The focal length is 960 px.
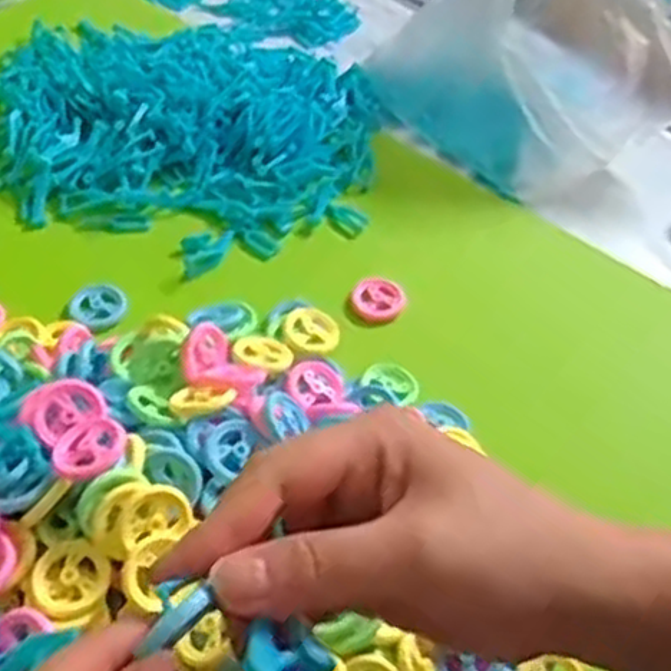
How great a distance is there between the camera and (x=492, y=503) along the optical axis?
0.307 metres

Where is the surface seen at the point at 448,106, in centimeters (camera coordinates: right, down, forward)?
(7.2, -14.7, 60.0)

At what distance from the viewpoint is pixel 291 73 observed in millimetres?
635

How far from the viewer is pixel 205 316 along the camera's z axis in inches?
19.71

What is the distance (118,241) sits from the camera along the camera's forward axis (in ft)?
1.846

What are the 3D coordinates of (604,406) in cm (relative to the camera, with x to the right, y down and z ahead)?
(19.4, 5.0, 68.7)

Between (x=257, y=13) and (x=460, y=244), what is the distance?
24.4 centimetres

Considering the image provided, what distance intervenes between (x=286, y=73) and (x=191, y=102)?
76 millimetres

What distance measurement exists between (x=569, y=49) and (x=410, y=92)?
4.69 inches

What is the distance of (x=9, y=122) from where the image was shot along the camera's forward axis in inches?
23.16

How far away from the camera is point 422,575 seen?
282 millimetres

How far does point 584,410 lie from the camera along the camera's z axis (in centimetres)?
69.6

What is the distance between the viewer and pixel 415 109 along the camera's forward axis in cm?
61.9

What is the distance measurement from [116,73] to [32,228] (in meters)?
0.114

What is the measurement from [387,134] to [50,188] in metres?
0.219

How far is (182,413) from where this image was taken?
0.428 metres

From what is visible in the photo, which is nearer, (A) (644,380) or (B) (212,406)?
(B) (212,406)

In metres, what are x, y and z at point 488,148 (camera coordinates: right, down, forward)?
(0.096, -0.118, 0.588)

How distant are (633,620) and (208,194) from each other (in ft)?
1.153
